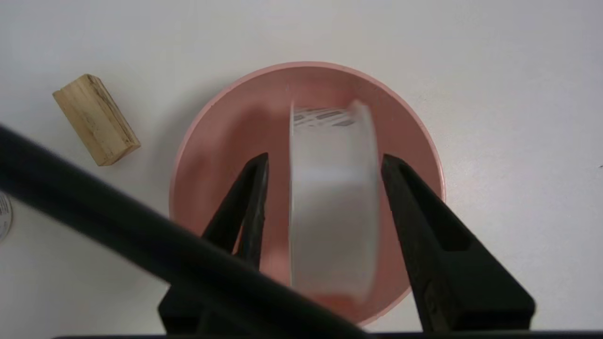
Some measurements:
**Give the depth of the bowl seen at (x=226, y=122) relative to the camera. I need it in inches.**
7.2 inches

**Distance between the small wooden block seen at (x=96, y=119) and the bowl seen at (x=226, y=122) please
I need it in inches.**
4.4 inches

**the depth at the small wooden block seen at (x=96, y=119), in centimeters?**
22.1 centimeters

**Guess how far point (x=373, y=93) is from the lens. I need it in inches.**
6.8 inches

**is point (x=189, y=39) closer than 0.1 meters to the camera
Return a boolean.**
False

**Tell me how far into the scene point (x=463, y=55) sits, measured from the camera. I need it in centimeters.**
23.8 centimeters

